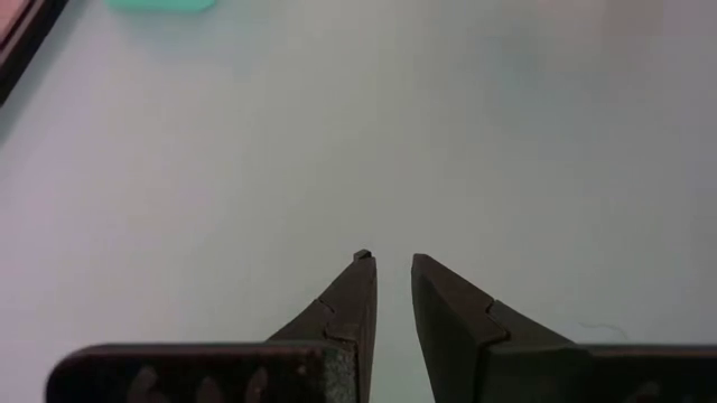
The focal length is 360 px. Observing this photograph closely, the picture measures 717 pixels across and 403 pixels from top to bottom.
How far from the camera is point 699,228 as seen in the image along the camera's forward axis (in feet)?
0.76

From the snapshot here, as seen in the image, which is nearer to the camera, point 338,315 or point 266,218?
point 338,315

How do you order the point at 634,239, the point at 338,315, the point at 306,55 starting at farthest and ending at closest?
the point at 306,55 > the point at 634,239 > the point at 338,315

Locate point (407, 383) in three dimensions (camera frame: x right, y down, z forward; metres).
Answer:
(0.027, 0.107, 0.215)

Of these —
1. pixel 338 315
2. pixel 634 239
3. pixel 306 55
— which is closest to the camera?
pixel 338 315

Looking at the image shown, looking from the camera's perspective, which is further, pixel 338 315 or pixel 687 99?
pixel 687 99

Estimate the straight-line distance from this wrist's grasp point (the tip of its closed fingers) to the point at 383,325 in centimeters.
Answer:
13.0

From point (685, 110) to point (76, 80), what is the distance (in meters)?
0.48

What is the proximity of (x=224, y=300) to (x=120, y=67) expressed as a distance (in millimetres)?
228

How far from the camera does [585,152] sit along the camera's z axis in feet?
0.83

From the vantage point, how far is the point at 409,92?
279mm

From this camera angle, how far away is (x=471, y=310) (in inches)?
2.76

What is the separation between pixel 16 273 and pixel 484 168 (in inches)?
13.49

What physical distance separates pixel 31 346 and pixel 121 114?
17.9 centimetres

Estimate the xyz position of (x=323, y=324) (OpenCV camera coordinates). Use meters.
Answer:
(-0.007, 0.021, 0.064)

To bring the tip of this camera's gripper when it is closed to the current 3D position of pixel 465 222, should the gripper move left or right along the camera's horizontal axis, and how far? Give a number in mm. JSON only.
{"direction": "right", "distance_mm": 60}

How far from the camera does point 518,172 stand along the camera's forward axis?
252 millimetres

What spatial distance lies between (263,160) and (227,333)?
0.402ft

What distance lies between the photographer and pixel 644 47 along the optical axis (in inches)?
10.87

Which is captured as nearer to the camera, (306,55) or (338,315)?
(338,315)

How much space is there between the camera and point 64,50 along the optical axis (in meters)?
0.32

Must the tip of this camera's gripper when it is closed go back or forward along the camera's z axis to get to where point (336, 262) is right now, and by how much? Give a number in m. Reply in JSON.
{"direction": "forward", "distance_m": 0.133}

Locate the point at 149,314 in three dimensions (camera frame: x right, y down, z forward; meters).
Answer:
(-0.142, 0.073, 0.241)

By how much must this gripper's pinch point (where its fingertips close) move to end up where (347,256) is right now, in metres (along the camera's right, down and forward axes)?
(-0.019, 0.016, 0.133)

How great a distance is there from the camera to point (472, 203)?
0.813 feet

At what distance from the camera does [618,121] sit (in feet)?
0.85

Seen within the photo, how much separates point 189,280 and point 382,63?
8.55 inches
